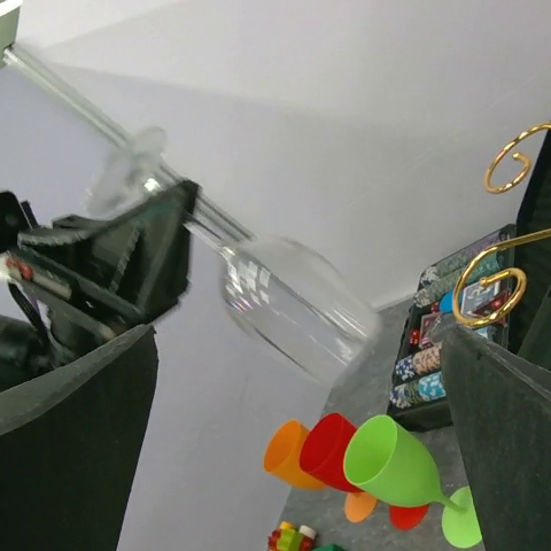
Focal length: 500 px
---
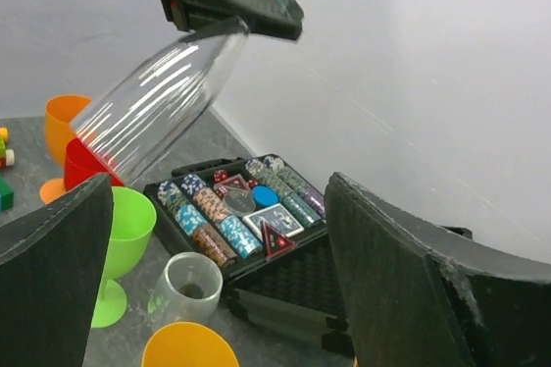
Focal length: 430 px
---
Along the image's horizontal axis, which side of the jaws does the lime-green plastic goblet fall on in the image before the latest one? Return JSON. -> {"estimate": "right"}
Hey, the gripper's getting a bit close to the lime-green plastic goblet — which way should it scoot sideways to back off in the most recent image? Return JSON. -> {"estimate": "right"}
